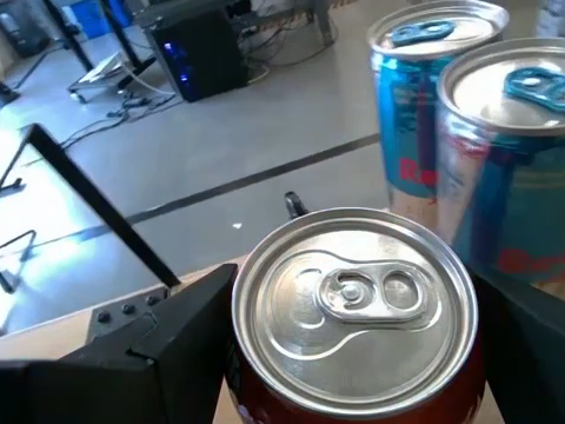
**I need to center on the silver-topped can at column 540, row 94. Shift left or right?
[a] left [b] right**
b

